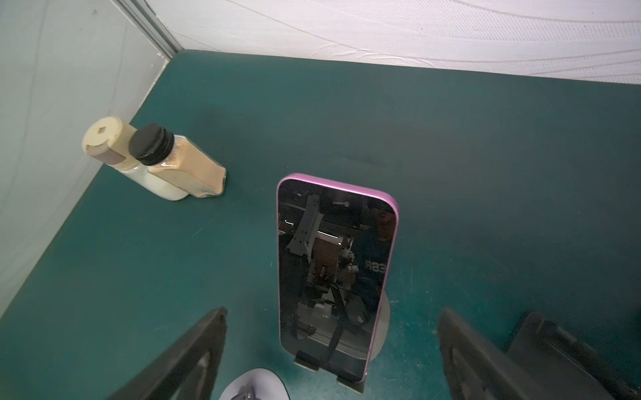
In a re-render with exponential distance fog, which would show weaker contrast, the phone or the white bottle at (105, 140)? the white bottle
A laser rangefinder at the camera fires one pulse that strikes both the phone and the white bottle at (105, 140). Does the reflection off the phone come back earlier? yes
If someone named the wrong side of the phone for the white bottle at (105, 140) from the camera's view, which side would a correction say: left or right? left
